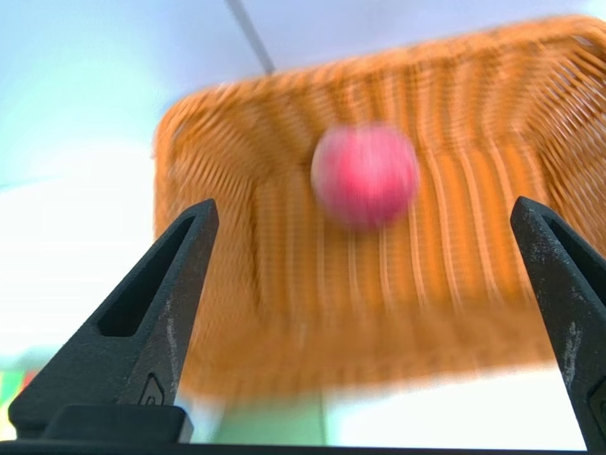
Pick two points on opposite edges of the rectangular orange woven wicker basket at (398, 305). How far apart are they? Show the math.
Real span: about 19.6 cm
Opposite edges: (388, 51), (453, 374)
Apparent span = sqrt((453 - 388)^2 + (374 - 51)^2) = 329 px
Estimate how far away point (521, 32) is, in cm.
24.4
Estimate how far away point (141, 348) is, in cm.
7.6
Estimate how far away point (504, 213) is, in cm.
30.1
